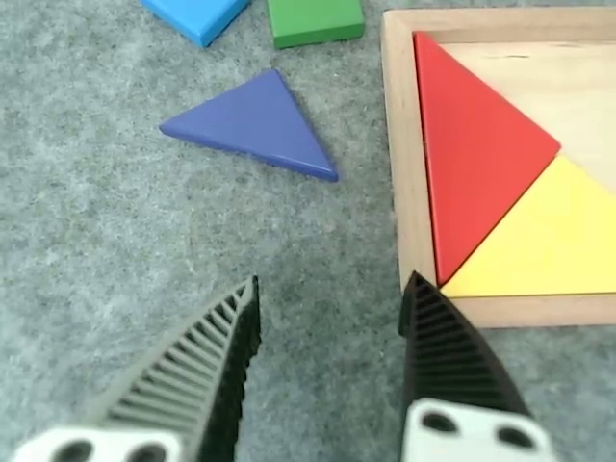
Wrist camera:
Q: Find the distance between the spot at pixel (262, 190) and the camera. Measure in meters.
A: About 0.13 m.
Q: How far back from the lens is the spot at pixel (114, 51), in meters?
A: About 0.14 m.
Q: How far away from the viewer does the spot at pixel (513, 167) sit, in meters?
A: About 0.13 m.
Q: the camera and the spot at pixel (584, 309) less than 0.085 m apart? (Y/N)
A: N.
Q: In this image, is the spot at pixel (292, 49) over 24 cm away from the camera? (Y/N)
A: N.
